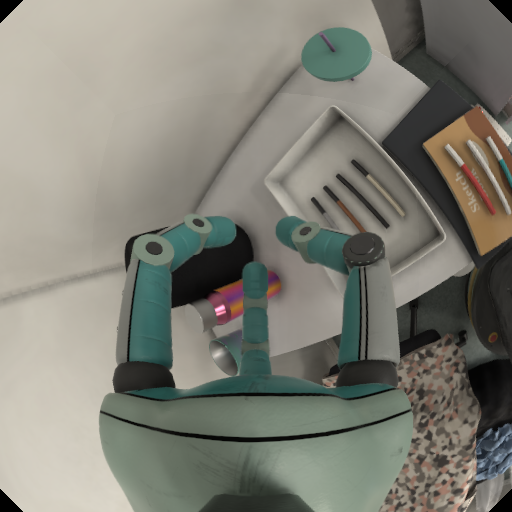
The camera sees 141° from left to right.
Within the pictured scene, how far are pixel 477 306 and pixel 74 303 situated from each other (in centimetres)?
149.4

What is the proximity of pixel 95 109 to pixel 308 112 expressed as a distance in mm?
425

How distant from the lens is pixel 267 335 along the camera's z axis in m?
0.130

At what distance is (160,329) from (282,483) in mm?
52

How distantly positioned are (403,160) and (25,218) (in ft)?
2.598

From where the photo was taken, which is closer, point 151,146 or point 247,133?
point 151,146

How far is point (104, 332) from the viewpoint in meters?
0.550

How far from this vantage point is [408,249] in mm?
306

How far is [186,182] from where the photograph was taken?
0.553m

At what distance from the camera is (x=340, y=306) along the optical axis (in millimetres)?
424

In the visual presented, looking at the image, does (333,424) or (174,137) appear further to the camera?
(174,137)

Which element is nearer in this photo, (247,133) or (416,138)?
(416,138)

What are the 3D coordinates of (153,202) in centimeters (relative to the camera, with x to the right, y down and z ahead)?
(-29.7, -15.5, 54.1)

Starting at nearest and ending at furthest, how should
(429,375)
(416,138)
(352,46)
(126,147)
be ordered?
(352,46) → (416,138) → (126,147) → (429,375)

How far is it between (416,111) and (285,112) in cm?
29.1

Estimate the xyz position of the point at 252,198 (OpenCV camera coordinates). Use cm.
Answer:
(-0.9, -14.9, 52.5)

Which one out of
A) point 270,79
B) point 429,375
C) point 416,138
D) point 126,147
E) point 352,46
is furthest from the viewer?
point 429,375

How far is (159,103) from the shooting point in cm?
29.4

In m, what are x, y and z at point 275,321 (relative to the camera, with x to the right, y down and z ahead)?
(0.054, 0.182, 0.559)

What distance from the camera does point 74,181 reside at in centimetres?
30.8

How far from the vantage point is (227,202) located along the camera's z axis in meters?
0.588

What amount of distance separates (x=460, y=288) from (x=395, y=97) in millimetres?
960

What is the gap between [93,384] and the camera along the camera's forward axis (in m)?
0.431
